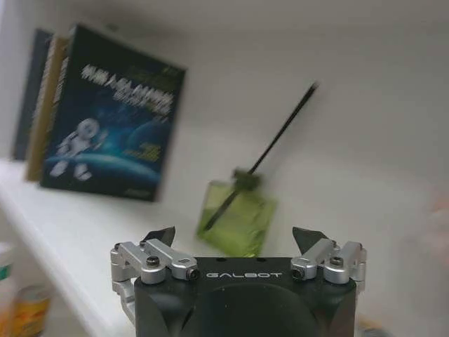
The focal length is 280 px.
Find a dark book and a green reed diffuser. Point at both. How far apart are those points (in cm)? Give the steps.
Dark book: at (117, 102), depth ≈ 45.8 cm
Green reed diffuser: at (237, 214), depth ≈ 36.6 cm
Difference in the image plane ≈ 26.1 cm
Depth difference = 45.8 - 36.6 = 9.2 cm
Distance = √(difference in the image plane² + depth difference²) = √(26.1² + 9.2²) = 27.7 cm
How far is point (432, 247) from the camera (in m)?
0.267
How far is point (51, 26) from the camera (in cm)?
53.4
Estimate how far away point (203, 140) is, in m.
0.472
